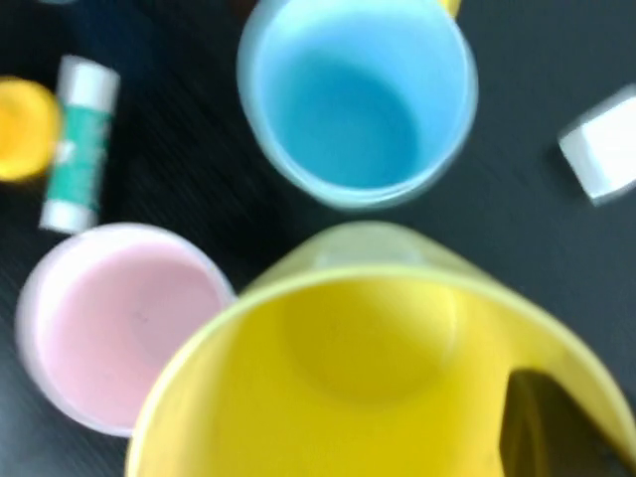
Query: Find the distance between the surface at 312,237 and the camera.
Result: The depth is 316 mm.
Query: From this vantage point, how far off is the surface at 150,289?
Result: About 297 mm from the camera.
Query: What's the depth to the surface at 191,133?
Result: Looks like 322 mm.
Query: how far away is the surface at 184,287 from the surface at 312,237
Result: Around 71 mm, point to point.
